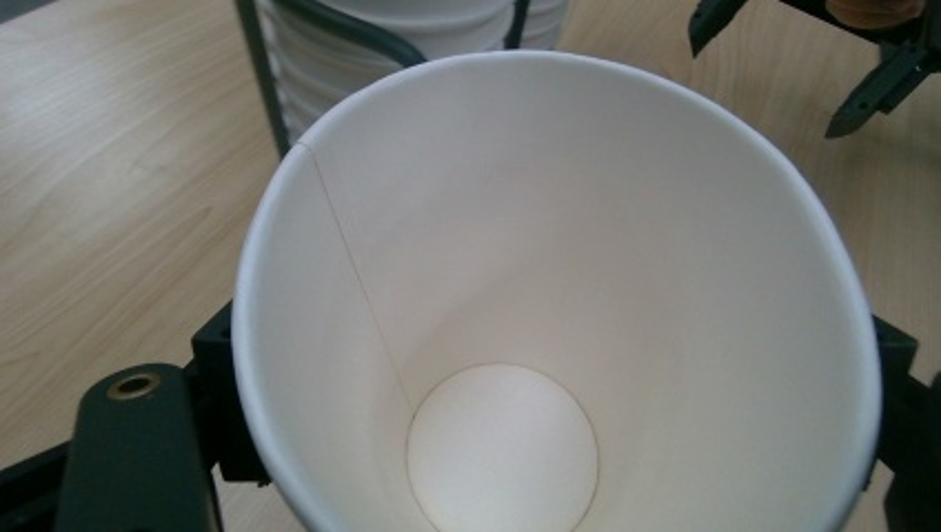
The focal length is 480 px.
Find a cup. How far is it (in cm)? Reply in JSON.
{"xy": [555, 309], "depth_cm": 12.5}
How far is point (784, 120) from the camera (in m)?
0.358
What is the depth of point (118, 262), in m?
0.217
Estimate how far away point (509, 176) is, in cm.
9.8
